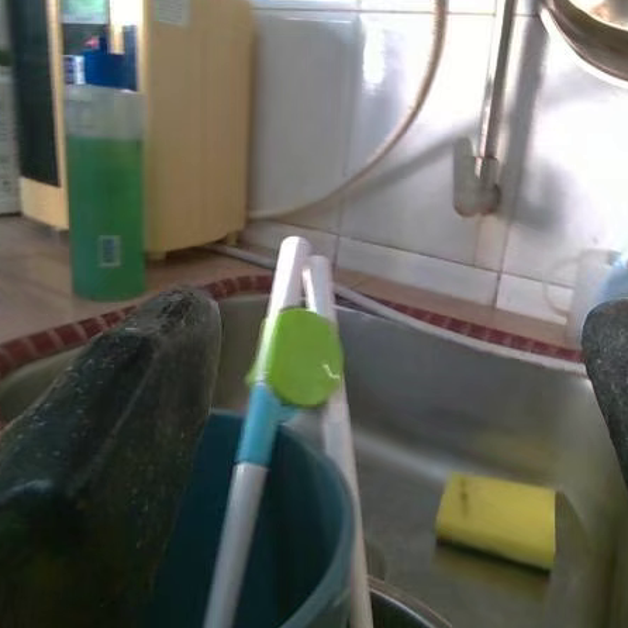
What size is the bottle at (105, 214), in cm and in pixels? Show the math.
Physical size ≈ 16.7 cm
Endpoints: (103, 87), (107, 298)
Size in pixels = √((107 − 103)² + (298 − 87)²) = 211 px
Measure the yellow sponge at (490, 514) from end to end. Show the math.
Physical size ≈ 9.0 cm
Endpoints: (441, 502), (553, 530)
Size in pixels = √((553 − 441)² + (530 − 502)²) = 115 px
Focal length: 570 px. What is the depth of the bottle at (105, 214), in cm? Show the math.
Distance from the camera = focal length × physical size / size in pixels = 570 × 16.7 / 211 = 45.1 cm
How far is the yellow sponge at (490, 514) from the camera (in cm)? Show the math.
Distance from the camera = focal length × physical size / size in pixels = 570 × 9.0 / 115 = 44.6 cm
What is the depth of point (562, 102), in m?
0.506
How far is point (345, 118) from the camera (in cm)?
60.9
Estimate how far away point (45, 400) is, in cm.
6.2
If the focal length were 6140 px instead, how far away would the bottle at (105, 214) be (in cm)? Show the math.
Distance from the camera = focal length × physical size / size in pixels = 6140 × 16.7 / 211 = 486.0 cm
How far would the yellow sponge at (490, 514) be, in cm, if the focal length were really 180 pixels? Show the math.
Distance from the camera = focal length × physical size / size in pixels = 180 × 9.0 / 115 = 14.1 cm
